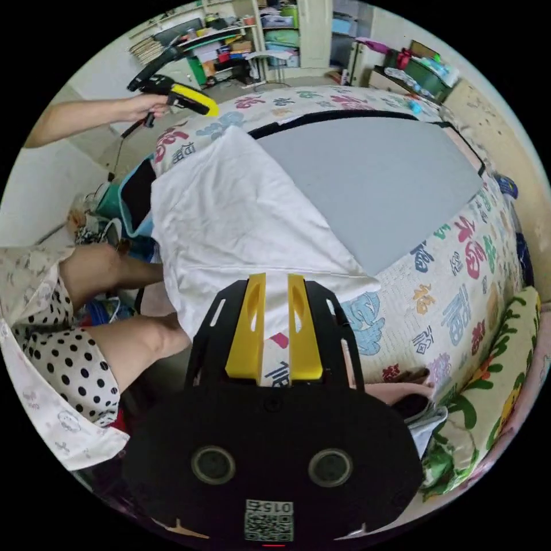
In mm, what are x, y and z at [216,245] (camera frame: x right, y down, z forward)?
(-139, -79, 346)

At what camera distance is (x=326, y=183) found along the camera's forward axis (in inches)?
13.31

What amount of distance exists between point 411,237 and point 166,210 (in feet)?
2.168

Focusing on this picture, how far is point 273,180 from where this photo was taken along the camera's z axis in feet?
1.135

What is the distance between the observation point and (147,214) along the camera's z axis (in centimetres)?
64.1

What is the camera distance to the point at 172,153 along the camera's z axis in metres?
0.407

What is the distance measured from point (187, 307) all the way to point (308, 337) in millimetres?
358

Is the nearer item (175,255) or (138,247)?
(175,255)

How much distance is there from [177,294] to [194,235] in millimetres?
149

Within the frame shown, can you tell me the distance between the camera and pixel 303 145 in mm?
354

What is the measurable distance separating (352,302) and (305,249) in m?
0.154

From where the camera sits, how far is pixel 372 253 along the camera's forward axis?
327 millimetres

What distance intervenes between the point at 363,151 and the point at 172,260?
0.606 m

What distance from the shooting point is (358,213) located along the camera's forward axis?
329 millimetres

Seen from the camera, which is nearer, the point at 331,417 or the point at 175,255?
the point at 331,417

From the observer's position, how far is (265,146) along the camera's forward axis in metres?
0.362

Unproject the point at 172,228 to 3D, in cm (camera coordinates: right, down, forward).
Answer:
(-27.4, -13.6, 35.9)

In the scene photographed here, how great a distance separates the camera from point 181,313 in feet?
1.144

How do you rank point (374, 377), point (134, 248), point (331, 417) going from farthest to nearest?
point (134, 248) → point (374, 377) → point (331, 417)

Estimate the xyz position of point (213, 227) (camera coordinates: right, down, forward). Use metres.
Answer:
(-0.150, -0.124, 0.349)

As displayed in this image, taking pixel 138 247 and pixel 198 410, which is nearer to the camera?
pixel 198 410

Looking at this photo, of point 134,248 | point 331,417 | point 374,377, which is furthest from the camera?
point 134,248

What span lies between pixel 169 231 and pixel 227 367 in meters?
0.432
